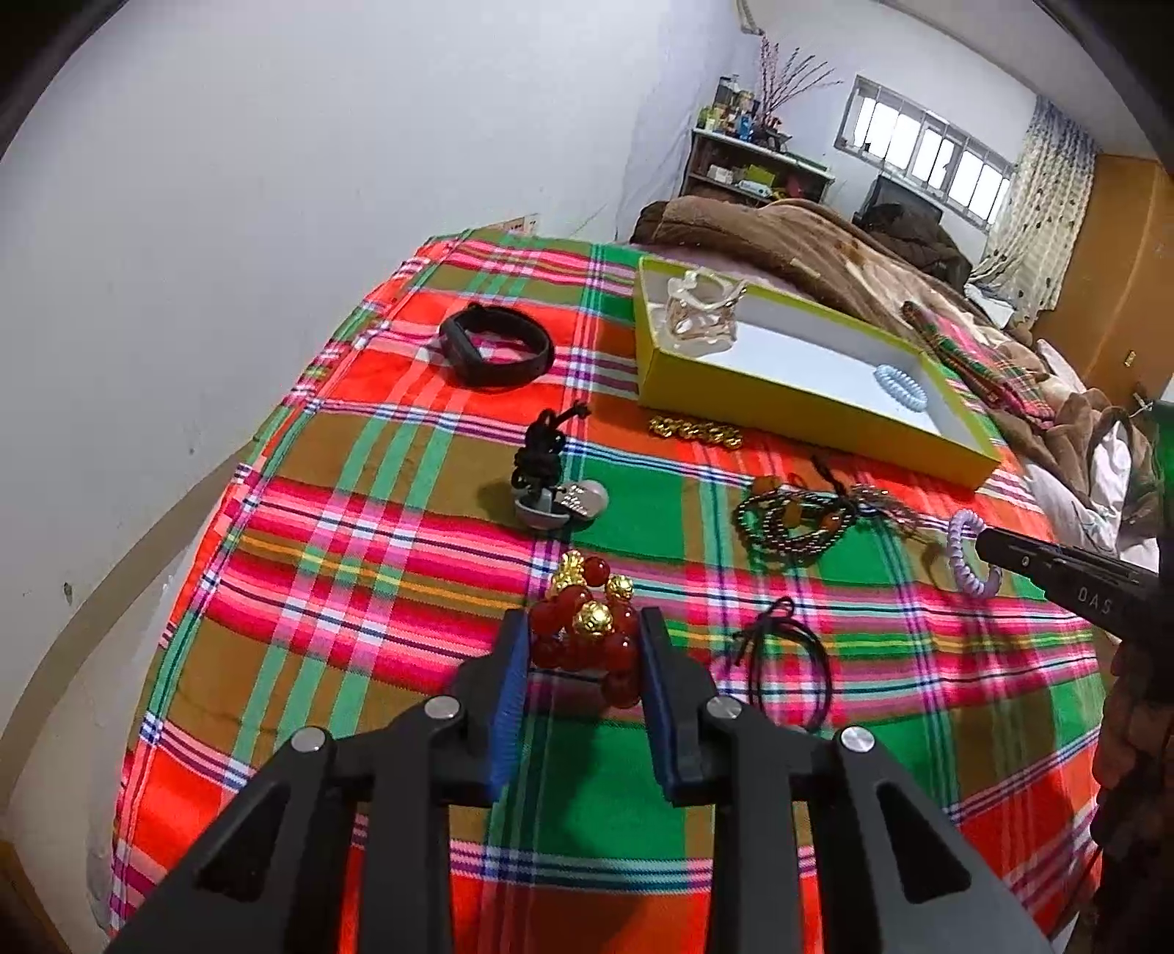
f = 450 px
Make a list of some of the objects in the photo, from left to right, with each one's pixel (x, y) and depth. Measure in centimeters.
black fitness band: [469, 365], 20.9 cm
brown beaded bracelet: [765, 519], 18.1 cm
black hair tie: [778, 620], 15.1 cm
yellow white box: [796, 368], 28.7 cm
brown blanket: [804, 243], 54.5 cm
light blue spiral hair tie: [898, 384], 31.5 cm

